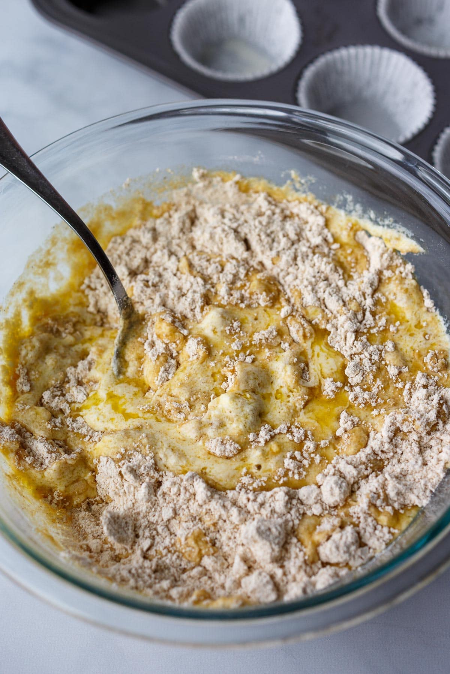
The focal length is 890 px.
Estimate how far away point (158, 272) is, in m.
0.385
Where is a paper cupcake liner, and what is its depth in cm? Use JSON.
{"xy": [369, 90], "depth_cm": 46.0}
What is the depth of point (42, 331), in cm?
38.0
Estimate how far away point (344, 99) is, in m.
0.464
